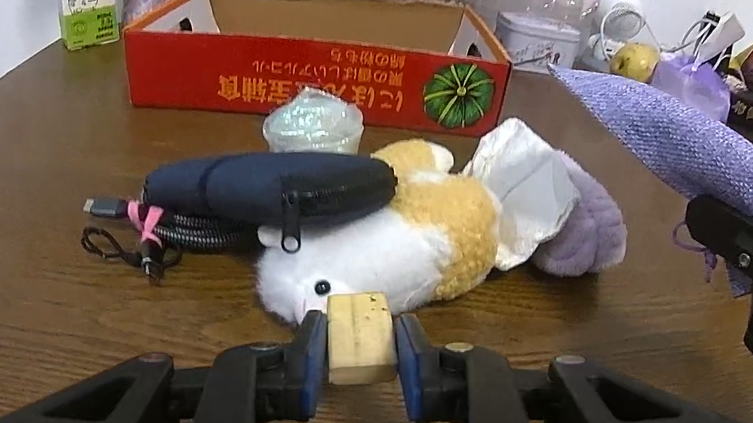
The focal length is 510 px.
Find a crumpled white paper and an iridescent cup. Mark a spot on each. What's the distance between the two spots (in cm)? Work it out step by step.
Crumpled white paper: at (530, 181), depth ≈ 26.7 cm
Iridescent cup: at (314, 130), depth ≈ 30.5 cm
Difference in the image plane ≈ 12.4 cm
Depth difference = 30.5 - 26.7 = 3.8 cm
Distance = √(difference in the image plane² + depth difference²) = √(12.4² + 3.8²) = 13.0 cm
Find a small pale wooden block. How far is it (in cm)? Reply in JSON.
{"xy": [359, 336], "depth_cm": 14.3}
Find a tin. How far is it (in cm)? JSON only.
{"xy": [537, 44], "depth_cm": 61.1}
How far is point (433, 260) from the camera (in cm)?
22.3
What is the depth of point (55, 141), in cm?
36.0
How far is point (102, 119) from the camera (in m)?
0.40
